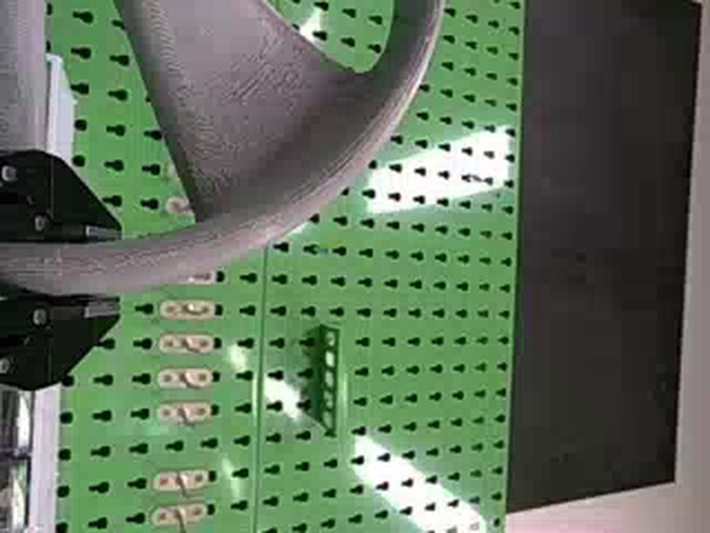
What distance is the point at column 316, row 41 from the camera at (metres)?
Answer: 0.764 m.
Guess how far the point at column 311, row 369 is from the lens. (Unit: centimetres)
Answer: 75.6 cm.
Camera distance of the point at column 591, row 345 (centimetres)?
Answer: 111.9 cm.
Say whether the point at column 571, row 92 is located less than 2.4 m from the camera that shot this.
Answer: Yes.
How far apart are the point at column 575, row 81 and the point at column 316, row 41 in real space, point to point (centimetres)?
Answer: 62.8 cm.
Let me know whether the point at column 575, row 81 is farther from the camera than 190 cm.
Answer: No.
